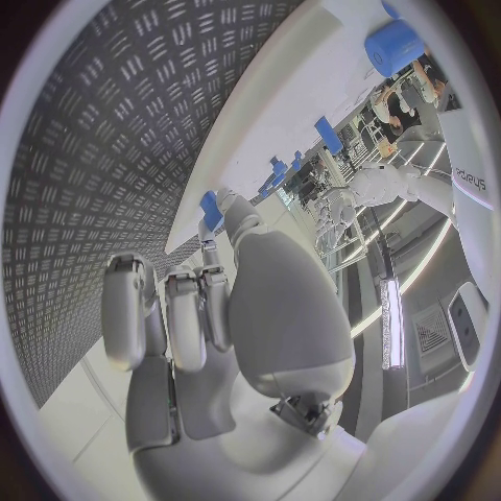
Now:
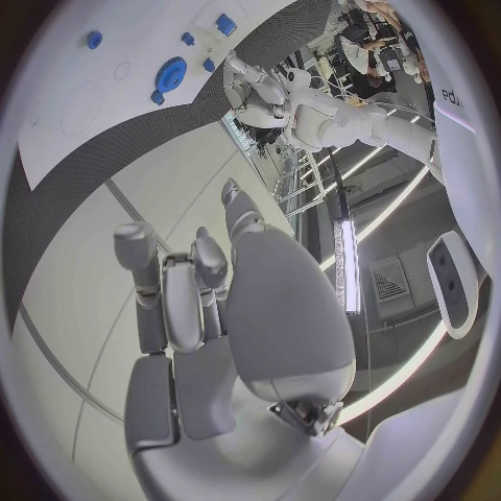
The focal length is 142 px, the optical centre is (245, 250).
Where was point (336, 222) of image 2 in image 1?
[382, 283]
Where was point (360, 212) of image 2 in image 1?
[401, 260]
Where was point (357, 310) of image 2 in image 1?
[401, 364]
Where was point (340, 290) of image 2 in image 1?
[386, 346]
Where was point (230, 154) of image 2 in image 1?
[279, 214]
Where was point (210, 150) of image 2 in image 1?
[261, 210]
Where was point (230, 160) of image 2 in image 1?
[279, 219]
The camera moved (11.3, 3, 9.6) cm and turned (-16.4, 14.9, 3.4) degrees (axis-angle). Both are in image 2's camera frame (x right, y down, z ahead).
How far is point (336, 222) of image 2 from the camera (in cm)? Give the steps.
In image 1: (382, 283)
Lens distortion: too large to triangulate
Estimated depth ≈ 62.1 cm
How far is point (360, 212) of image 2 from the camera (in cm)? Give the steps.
In image 1: (401, 260)
Lens distortion: too large to triangulate
Estimated depth ≈ 272.9 cm
